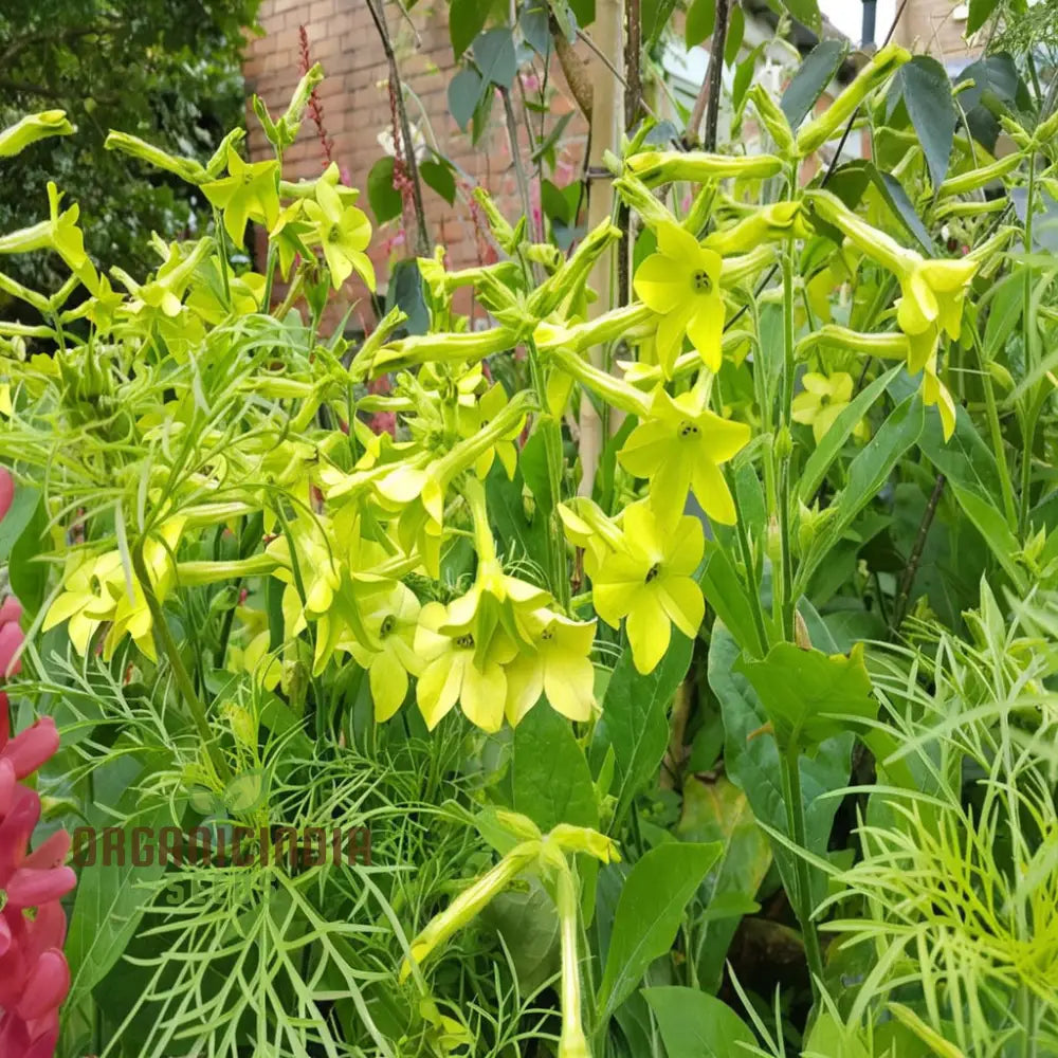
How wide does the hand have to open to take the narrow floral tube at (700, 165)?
0.4 inches.

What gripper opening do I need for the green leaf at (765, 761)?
1.8 inches.

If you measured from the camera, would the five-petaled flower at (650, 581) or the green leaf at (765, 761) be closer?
The five-petaled flower.

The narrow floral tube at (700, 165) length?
1.9 inches.

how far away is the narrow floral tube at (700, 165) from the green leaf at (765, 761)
8.3 inches.

